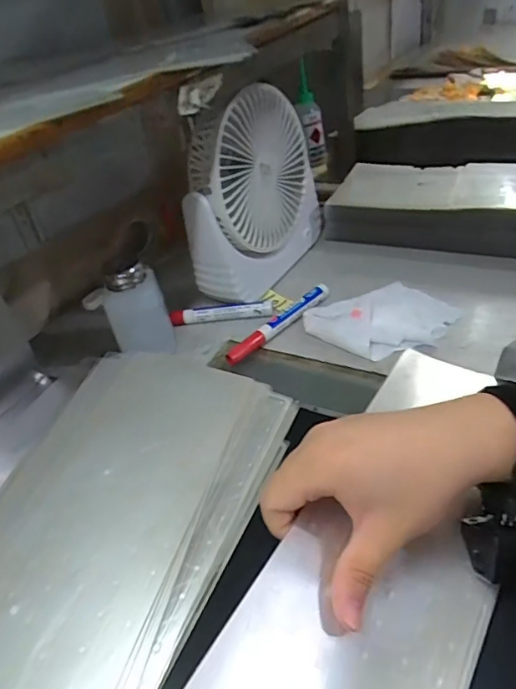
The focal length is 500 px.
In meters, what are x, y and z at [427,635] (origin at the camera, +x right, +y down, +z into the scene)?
(0.090, 0.155, 0.266)

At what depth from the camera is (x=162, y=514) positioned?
0.335m

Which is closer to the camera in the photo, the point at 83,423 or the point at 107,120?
the point at 107,120

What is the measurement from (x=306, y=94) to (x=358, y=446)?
73.2cm

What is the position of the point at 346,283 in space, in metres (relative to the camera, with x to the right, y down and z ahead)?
(0.104, -0.071, 0.589)

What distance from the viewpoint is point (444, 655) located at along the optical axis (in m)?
0.257

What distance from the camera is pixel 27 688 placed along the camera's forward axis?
258 mm

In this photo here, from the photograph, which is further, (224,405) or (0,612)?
(224,405)

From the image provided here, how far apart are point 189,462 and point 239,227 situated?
0.256m

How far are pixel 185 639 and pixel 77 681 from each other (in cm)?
5.9

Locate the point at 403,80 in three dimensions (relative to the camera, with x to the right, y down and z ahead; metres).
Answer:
(0.436, -0.789, 1.513)

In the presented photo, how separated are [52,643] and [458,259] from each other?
529mm

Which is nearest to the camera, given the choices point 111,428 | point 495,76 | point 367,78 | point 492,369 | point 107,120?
point 107,120

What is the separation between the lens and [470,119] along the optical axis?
0.700 metres

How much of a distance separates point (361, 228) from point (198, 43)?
0.968 feet

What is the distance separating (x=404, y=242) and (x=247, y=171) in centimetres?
22.0

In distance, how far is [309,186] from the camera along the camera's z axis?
62.0 centimetres

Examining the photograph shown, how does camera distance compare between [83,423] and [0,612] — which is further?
[83,423]

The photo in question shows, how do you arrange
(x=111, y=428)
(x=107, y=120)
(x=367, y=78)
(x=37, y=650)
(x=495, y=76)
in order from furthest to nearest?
(x=367, y=78) → (x=495, y=76) → (x=111, y=428) → (x=107, y=120) → (x=37, y=650)

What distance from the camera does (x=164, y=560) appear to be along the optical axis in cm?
31.2

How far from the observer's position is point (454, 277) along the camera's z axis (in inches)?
21.86

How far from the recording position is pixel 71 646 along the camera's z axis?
0.273 meters

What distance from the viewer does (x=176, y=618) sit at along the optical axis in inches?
11.42
